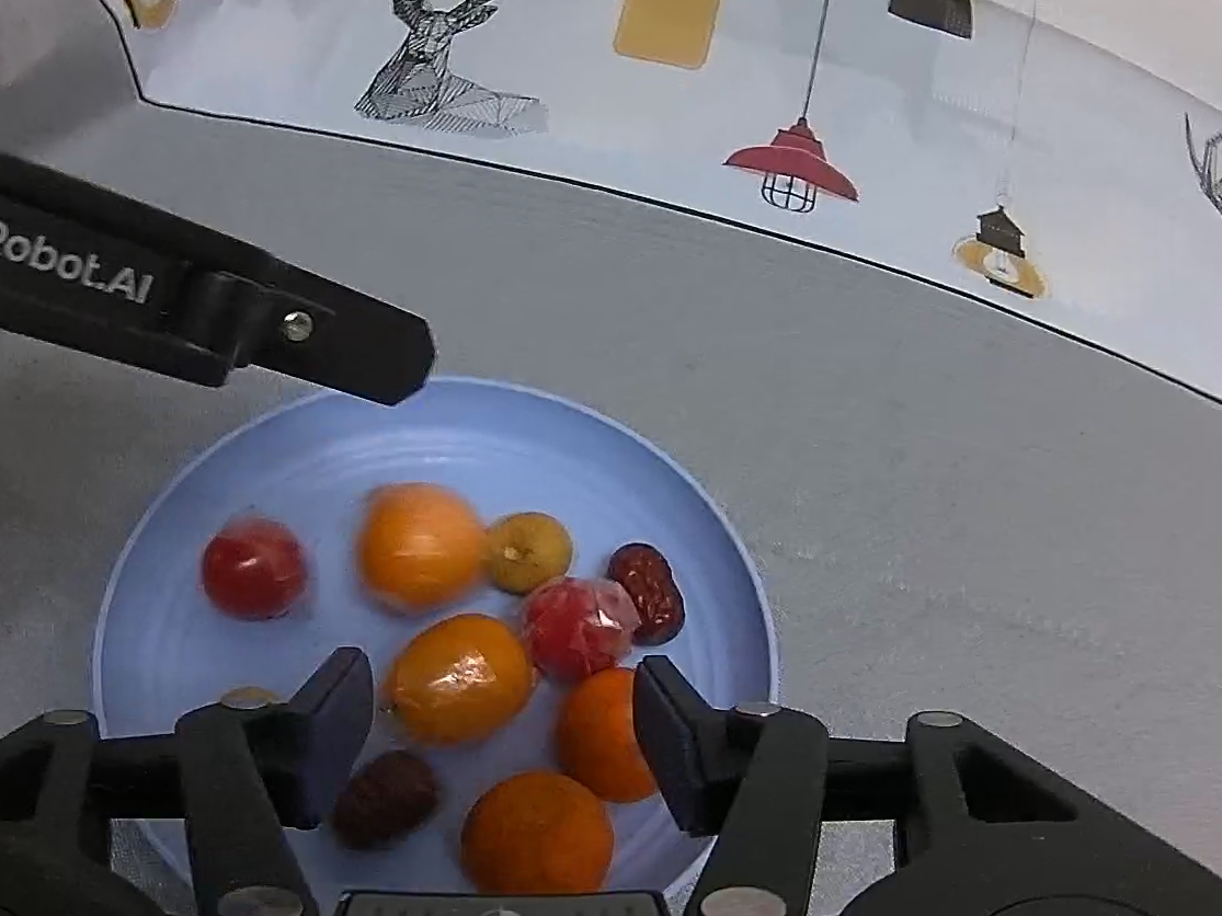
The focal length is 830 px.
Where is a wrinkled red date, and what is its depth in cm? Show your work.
Location: (641, 572)
Opposite edges: (627, 545), (668, 639)
Span in pixels = √((668 − 627)² + (639 − 545)²) = 103 px
Physical span ≈ 3.3 cm
Distance from the camera = focal length × physical span / span in pixels = 830 × 3.3 / 103 = 26.6 cm
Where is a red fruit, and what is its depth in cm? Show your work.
Location: (251, 567)
Opposite edges: (217, 606), (291, 532)
Span in pixels = √((291 − 217)² + (606 − 532)²) = 105 px
Physical span ≈ 3.3 cm
Distance from the camera = focal length × physical span / span in pixels = 830 × 3.3 / 105 = 26.1 cm
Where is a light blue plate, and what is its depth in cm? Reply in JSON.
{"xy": [513, 448], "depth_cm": 29.4}
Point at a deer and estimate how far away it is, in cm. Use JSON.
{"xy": [415, 87], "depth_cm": 49.3}
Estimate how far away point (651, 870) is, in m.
0.195
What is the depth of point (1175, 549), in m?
0.285
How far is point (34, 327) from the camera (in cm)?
8.9
